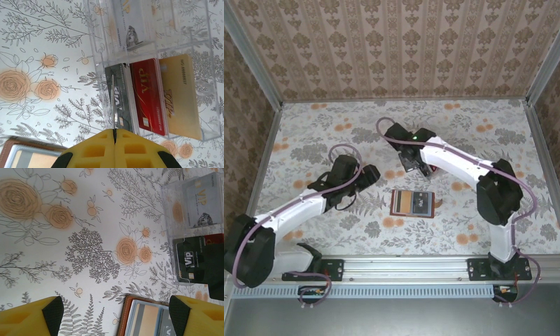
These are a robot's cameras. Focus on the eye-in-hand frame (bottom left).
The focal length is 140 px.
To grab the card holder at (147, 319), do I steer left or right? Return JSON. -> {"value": "right"}
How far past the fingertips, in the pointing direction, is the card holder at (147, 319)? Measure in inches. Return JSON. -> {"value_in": 3.1}
